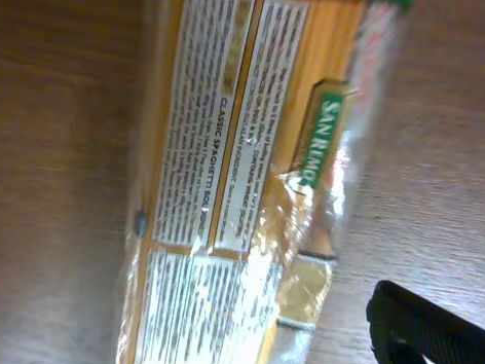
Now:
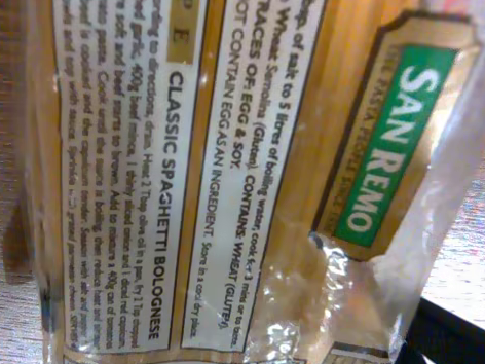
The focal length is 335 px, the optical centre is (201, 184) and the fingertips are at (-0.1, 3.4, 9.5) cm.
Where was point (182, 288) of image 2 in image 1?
[217, 210]
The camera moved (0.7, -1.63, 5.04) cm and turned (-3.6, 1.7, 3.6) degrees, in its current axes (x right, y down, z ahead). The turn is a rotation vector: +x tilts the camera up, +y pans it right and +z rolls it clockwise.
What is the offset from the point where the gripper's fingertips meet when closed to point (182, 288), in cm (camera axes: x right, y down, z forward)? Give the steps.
In image 1: (217, 210)
Lens distortion: small
Without the rotation = (217, 210) rotated by (3.6, -1.7, -3.6) degrees = (208, 188)
Disparity in y = 188 - 288 = -100 px
Pixels from centre = 188 - 184 = 4 px
Depth = (focal length * move down - pixels from centre * move ahead) / disparity = (335 * (-1.63) - 4 * 5.04) / (-100) = (-546.05 - 20.16) / (-100) = -566.21 / (-100) = 5.7 cm
Right of the camera = (x - centre x) * depth / focal length = (182 - 201) * 5.7 / 335 = -0.3 cm
Down from the camera = (y - centre y) * depth / focal length = (288 - 184) * 5.7 / 335 = 1.8 cm
From the fingertips = (right, down, depth) - fingertips = (-0.3, 1.8, 5.7) - (-0.1, 3.4, 9.5) = (-0.2, -1.6, -3.8) cm
Between the fingers? no
